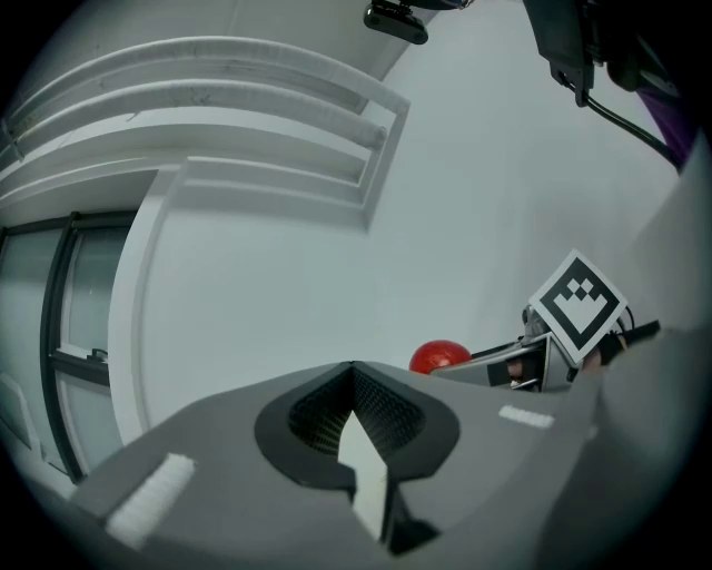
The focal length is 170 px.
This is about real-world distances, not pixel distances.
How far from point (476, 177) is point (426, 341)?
557mm

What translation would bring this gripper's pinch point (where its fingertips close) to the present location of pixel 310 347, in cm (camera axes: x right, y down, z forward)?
(-16.3, 17.3, 44.8)

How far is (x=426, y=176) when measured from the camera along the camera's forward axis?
54.3 centimetres

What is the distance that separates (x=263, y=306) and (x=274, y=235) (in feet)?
0.924

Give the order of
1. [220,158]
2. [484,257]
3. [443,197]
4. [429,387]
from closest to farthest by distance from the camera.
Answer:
1. [429,387]
2. [484,257]
3. [443,197]
4. [220,158]

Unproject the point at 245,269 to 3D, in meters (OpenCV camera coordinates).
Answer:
(-0.381, -0.047, 0.522)

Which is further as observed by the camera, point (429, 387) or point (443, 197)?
point (443, 197)

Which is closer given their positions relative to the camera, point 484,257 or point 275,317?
point 484,257

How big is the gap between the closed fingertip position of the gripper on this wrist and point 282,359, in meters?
0.502

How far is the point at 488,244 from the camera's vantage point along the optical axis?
15.20 inches

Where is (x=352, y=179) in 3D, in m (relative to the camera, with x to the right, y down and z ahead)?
(-0.019, -0.632, 0.925)

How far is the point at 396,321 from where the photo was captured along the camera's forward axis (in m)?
0.680

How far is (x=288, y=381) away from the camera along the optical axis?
0.263ft

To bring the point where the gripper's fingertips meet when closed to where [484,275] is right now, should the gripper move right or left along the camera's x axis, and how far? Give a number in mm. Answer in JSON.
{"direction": "right", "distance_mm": 352}

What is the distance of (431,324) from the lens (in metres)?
0.543

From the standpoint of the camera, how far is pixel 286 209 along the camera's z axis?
0.665m

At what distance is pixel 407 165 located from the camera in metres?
0.618

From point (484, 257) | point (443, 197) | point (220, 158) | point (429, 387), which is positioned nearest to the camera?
point (429, 387)

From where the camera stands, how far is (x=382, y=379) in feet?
0.272

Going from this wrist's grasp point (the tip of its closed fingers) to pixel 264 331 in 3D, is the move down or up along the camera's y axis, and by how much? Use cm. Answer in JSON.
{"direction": "down", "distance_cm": 10.2}

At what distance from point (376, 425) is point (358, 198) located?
1.009 metres

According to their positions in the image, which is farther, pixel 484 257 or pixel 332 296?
pixel 332 296

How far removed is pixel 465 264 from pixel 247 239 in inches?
29.26

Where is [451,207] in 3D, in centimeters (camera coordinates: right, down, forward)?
(31.1, -24.7, 47.5)

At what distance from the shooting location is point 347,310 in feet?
2.213

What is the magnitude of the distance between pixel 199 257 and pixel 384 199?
799mm

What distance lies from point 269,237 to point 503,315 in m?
0.804
